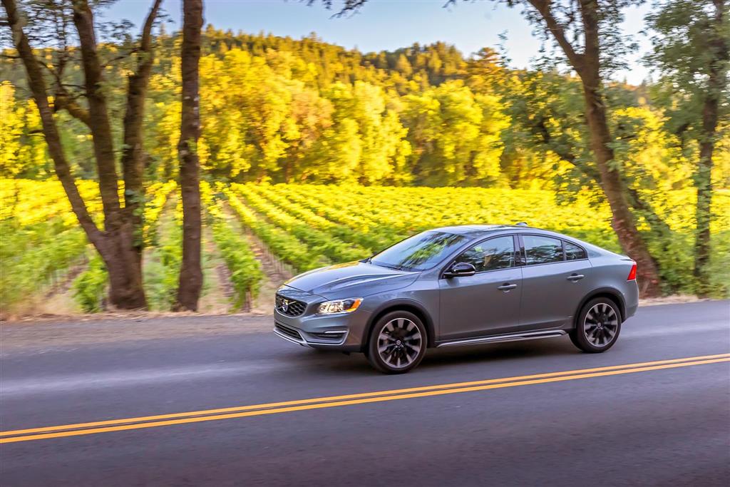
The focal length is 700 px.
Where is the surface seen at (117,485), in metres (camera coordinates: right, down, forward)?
(-1.73, 1.68, 4.85)

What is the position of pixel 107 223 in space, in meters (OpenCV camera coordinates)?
(-4.84, -0.37, 13.06)

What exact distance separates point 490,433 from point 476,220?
42.8m

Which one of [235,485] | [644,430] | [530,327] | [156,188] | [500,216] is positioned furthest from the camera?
[500,216]

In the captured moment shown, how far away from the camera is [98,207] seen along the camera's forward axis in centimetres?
1856

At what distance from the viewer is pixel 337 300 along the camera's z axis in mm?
7652

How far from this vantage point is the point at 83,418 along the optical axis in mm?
6203

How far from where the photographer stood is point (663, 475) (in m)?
5.23

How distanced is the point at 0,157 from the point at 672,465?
17214 mm

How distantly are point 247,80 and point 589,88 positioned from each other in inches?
2613

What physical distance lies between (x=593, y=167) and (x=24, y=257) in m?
15.3

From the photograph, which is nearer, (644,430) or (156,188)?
(644,430)

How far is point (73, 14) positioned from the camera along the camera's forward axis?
12.5 meters

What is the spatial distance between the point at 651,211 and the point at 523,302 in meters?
11.2

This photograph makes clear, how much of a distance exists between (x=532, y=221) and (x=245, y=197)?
25613mm

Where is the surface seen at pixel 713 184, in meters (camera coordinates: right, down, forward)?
(8.93, -1.51, 17.80)

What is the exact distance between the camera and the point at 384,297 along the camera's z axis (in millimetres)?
7723

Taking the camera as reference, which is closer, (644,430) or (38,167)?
(644,430)

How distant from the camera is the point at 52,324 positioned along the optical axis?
10.8 meters

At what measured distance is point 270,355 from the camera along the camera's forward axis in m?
8.73

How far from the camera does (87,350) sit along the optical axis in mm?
9016

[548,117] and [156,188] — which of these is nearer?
[156,188]

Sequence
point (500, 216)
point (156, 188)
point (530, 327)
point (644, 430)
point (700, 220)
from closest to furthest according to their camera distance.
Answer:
point (644, 430), point (530, 327), point (156, 188), point (700, 220), point (500, 216)
